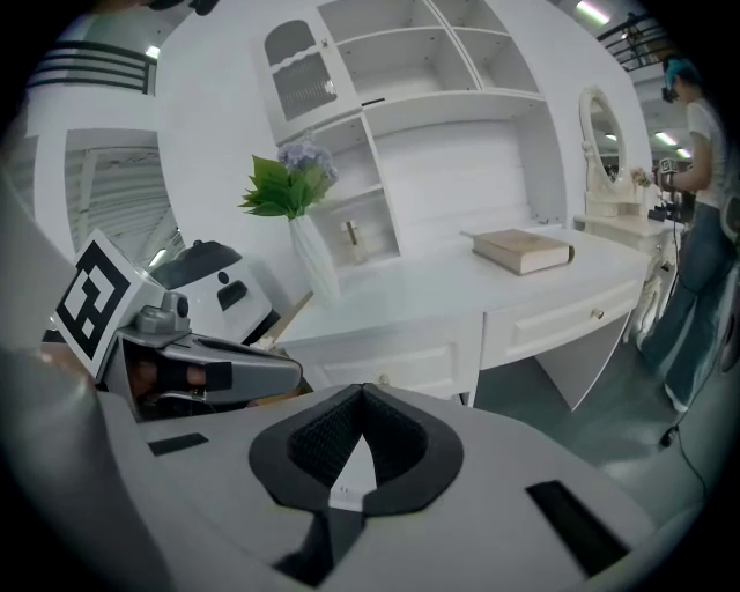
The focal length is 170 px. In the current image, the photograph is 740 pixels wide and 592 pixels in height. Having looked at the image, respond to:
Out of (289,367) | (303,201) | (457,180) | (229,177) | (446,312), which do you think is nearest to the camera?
(289,367)

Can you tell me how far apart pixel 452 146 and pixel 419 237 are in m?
0.44

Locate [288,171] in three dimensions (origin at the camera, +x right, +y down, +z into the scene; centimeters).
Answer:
(-15.4, -23.8, 27.7)

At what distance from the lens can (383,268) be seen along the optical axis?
542mm

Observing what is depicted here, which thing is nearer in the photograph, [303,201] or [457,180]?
[303,201]

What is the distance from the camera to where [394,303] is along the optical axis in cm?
33.3

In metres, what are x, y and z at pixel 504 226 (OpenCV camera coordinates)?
(0.648, -0.331, 0.678)

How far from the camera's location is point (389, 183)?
0.67 m

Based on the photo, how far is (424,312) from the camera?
0.28m

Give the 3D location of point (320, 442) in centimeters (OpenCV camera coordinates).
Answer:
(-2.2, 6.8, 6.6)

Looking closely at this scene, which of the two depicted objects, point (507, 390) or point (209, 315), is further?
point (507, 390)

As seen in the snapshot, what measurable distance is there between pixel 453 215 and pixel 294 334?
30.56 inches

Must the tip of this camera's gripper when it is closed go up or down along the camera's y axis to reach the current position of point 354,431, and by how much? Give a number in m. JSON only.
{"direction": "down", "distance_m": 0.031}

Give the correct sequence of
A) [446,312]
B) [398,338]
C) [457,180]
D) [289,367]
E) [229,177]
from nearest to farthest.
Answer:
[289,367], [446,312], [398,338], [457,180], [229,177]

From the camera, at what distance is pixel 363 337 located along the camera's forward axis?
295 millimetres

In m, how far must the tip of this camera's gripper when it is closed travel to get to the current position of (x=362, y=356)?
0.22

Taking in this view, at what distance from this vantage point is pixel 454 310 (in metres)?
0.26

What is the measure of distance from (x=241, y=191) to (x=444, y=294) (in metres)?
1.07

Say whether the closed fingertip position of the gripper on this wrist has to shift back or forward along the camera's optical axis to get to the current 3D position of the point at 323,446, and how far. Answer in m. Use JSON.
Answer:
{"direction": "back", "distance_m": 0.040}

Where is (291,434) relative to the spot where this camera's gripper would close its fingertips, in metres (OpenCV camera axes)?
(-0.023, 0.001, -0.052)

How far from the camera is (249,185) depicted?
70.9cm

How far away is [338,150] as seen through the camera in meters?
0.61

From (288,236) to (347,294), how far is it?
1.946ft

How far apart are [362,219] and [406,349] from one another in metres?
0.63

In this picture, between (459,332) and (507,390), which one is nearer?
(459,332)

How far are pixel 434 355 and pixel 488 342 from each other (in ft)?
0.34

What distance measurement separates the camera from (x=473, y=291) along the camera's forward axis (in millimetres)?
285
